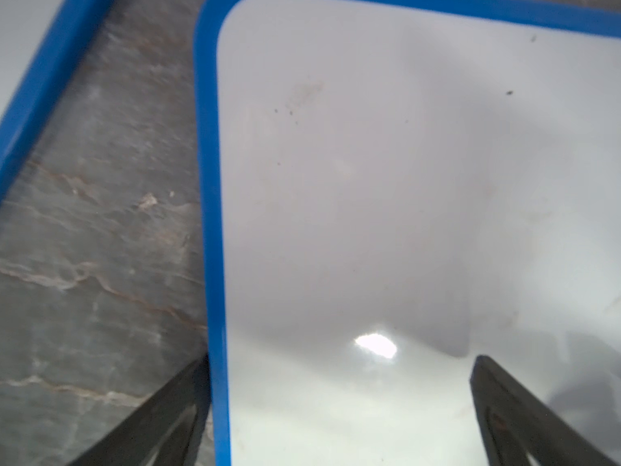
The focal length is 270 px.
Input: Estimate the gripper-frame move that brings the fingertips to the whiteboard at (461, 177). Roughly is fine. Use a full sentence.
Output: In the tool frame, the whiteboard at (461, 177) is offset from the fingertips by 40 mm right, 60 mm up and 21 mm forward.
